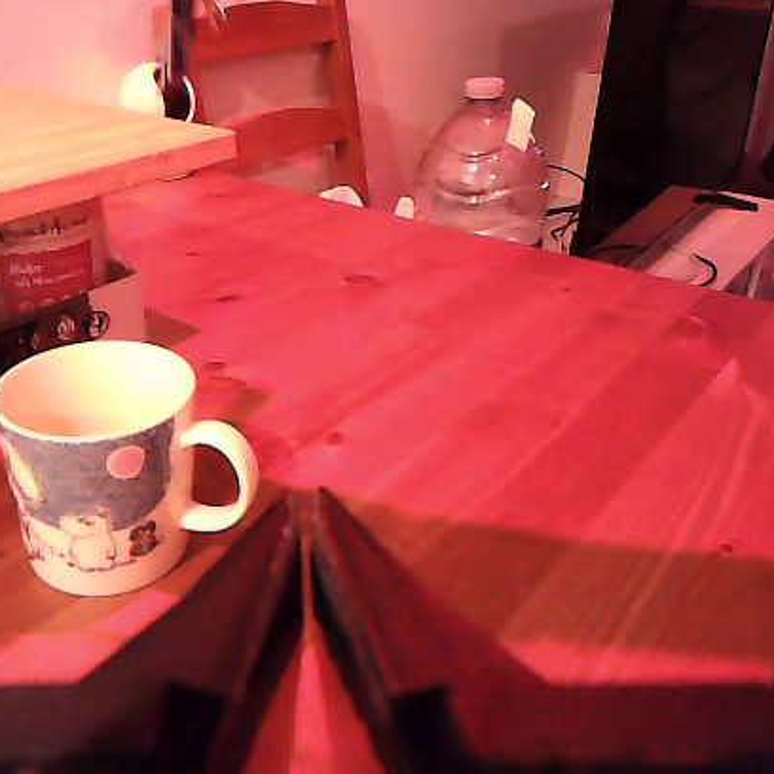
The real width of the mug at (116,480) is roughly 94 mm.
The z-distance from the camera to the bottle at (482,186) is 1050 mm.
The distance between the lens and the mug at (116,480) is 337 mm.
